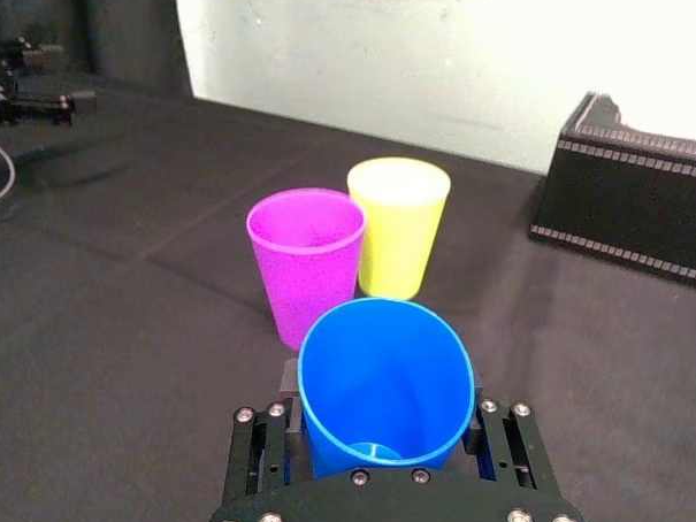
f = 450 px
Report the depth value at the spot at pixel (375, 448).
around 216 mm
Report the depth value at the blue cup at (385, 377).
around 197 mm
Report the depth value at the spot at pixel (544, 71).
around 668 mm
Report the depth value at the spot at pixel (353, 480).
around 121 mm
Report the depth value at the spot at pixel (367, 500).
around 114 mm
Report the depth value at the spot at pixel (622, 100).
around 632 mm
